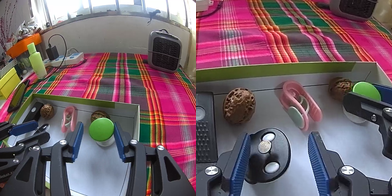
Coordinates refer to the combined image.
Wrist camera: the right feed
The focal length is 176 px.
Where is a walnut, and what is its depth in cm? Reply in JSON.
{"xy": [239, 105], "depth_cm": 13.6}
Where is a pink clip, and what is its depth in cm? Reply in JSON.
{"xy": [299, 108], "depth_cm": 15.4}
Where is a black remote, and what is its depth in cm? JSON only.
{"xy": [199, 126], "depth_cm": 12.2}
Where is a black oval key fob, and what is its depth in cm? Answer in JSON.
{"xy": [269, 155], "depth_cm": 11.7}
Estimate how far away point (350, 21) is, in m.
0.36
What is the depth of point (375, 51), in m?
0.29
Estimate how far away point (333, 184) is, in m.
0.07
